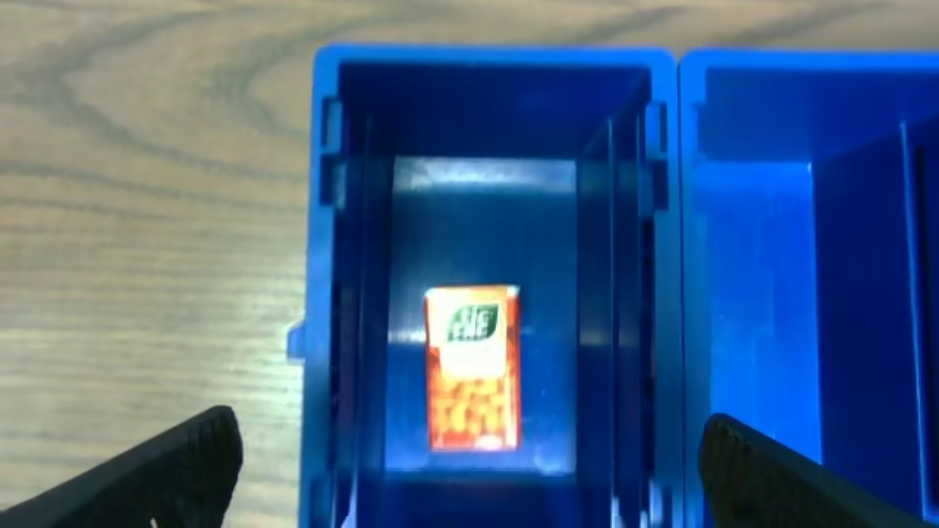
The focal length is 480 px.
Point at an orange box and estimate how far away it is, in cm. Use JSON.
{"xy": [471, 313], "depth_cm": 16.0}
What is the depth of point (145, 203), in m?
0.216
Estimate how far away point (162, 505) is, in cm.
7.9
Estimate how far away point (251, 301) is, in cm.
21.1
